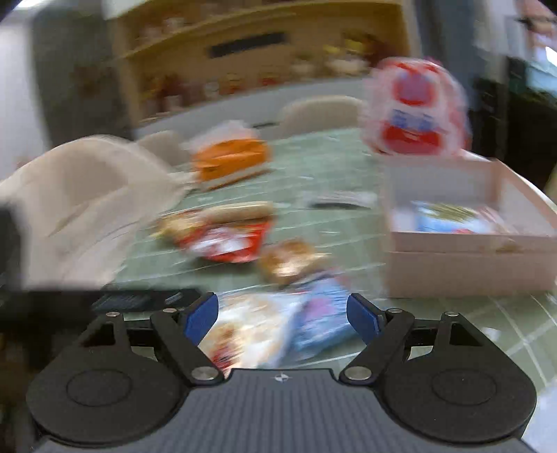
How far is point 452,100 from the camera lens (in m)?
0.35

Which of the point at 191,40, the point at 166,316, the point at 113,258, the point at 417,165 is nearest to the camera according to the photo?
the point at 166,316

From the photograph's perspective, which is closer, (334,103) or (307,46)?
(334,103)

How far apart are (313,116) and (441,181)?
68.0 cm

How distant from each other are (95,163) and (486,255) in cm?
66.5

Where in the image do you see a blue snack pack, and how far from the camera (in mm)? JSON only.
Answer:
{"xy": [321, 320], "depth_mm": 191}

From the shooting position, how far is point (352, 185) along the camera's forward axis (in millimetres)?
419

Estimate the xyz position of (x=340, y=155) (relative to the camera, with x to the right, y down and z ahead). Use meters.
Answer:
(0.133, -0.179, 0.555)

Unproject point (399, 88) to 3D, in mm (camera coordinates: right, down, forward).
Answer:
(218, -272, 388)

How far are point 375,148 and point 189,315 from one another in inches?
19.07

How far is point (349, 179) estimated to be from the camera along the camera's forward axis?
44.0 centimetres

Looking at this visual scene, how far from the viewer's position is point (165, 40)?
1058mm

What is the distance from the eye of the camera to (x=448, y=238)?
16.6 centimetres

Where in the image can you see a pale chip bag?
[243, 328]

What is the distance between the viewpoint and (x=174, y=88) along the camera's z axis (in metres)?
1.33

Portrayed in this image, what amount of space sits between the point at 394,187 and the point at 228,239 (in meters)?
0.24

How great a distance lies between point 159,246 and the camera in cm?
36.5

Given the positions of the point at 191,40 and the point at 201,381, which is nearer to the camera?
the point at 201,381

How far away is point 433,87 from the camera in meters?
0.35
